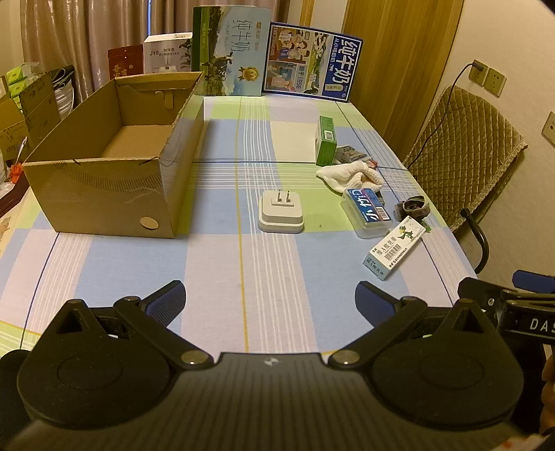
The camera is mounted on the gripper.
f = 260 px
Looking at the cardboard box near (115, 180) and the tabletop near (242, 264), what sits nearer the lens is the cardboard box.
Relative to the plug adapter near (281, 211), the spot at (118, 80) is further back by 8.0 centimetres.
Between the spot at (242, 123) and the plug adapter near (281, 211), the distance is 32.0 centimetres.
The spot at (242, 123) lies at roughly 57.5 centimetres from the camera.
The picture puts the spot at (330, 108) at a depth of 70.7 centimetres.
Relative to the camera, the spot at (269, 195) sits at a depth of 37.2 centimetres.
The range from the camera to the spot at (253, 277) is 30.9 centimetres.
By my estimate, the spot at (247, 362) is 5.8 centimetres from the camera.
